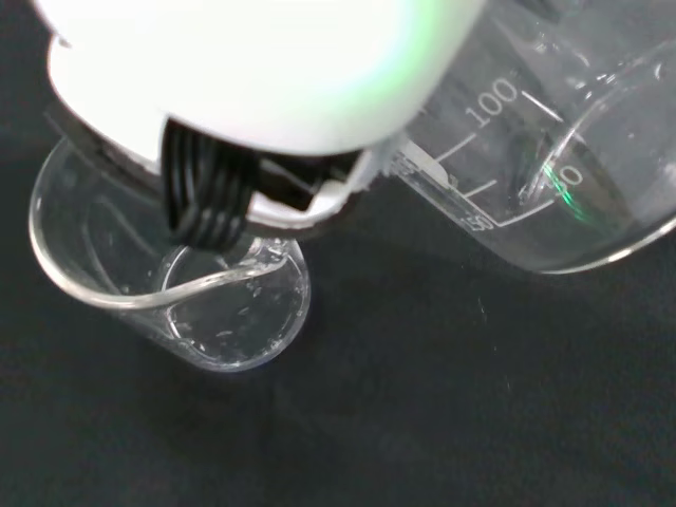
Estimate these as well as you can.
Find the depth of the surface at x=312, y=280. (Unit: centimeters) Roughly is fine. Depth: 27cm.
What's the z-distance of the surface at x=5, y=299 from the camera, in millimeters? Approximately 283mm.
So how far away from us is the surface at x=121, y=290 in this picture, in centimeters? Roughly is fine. Estimated at 28cm.
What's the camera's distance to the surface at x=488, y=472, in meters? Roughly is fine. 0.24m or so.
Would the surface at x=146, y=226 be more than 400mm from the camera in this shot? no
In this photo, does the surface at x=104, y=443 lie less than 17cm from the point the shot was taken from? no
